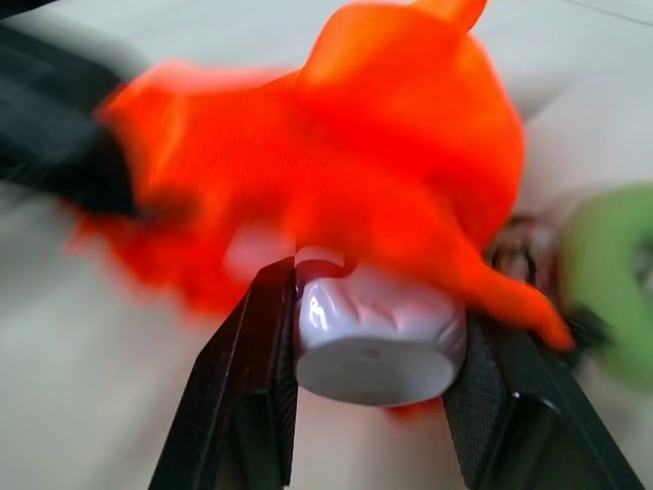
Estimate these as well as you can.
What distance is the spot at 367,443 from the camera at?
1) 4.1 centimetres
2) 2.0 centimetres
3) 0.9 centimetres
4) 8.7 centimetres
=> 4)
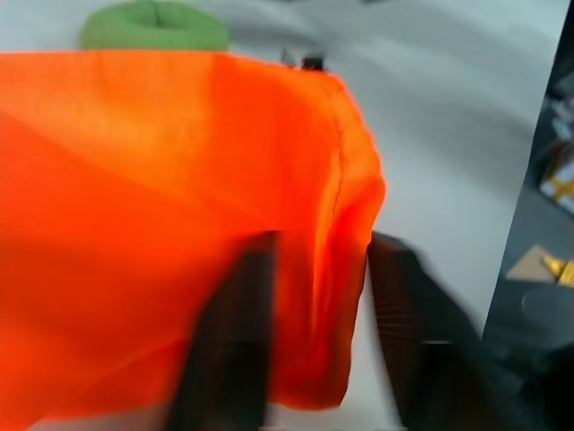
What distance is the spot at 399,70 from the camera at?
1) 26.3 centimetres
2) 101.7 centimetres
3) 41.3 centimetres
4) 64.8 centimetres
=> 1)
